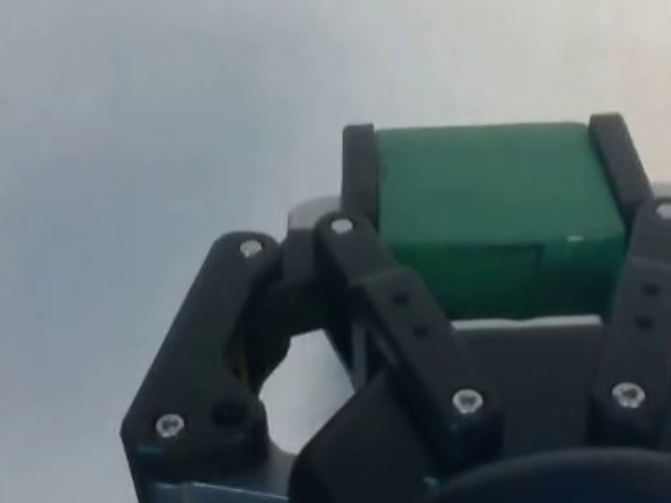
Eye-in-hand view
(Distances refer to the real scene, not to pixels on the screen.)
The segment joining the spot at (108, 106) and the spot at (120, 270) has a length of 74mm.
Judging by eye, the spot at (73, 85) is 392mm from the camera.
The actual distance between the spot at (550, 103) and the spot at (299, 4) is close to 97mm.
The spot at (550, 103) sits 393mm from the camera.
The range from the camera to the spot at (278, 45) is 382mm.
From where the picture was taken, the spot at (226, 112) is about 397mm away.
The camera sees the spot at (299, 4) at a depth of 373mm.
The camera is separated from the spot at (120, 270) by 438mm.
